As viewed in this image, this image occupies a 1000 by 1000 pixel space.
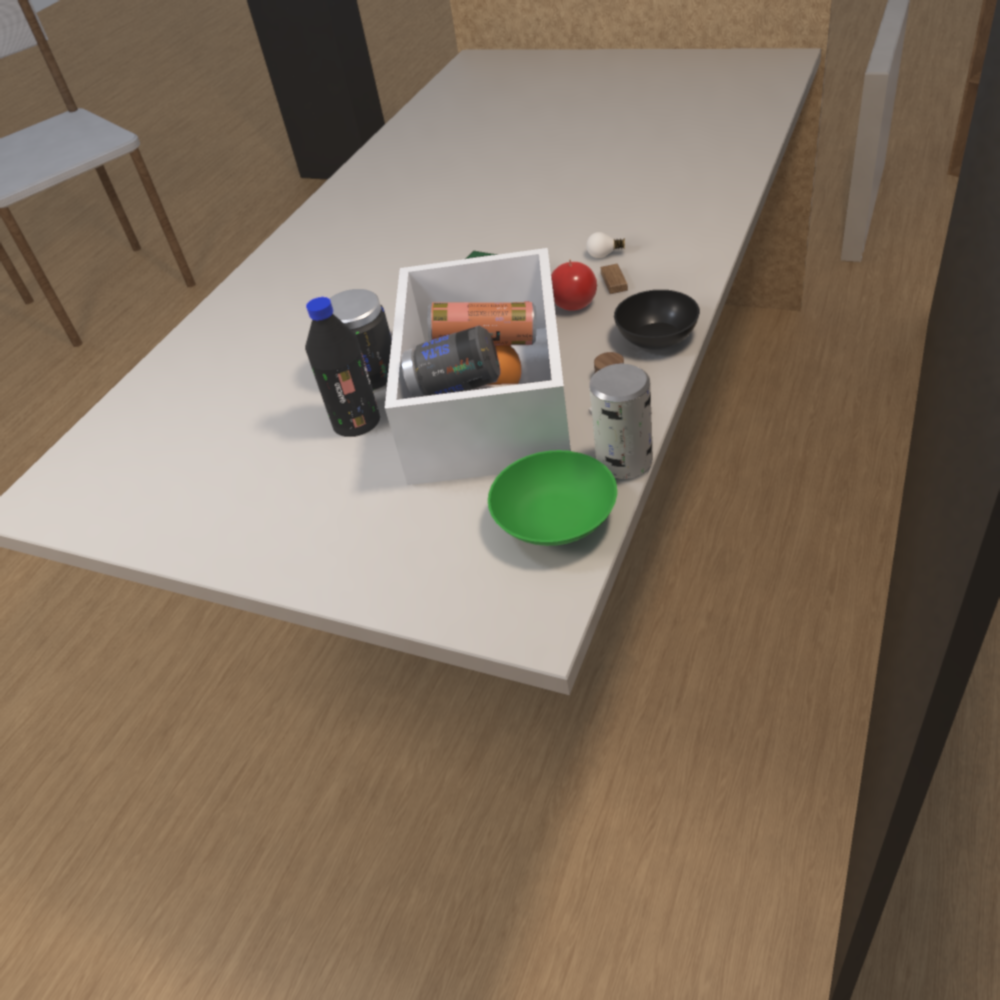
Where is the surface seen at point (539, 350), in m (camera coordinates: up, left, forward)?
(0.205, -0.054, 1.269)

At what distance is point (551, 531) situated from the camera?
3.357 feet

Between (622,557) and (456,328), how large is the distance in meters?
0.35

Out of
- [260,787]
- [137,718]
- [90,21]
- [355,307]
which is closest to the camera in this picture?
[355,307]

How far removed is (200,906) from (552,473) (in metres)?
0.92

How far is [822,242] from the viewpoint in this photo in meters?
2.52

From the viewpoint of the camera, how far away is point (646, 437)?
1036 mm

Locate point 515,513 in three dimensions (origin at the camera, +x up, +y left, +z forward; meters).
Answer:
(-0.015, -0.018, 1.046)

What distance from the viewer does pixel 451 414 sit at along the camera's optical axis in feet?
3.42

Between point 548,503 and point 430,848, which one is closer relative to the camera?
point 548,503

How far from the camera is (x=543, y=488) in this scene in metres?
1.07

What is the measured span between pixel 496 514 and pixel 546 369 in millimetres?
295

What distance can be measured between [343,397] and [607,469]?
1.144ft

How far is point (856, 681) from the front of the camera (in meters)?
1.55

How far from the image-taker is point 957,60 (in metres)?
3.21

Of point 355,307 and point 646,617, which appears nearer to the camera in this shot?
point 355,307

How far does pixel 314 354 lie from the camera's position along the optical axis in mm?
1113
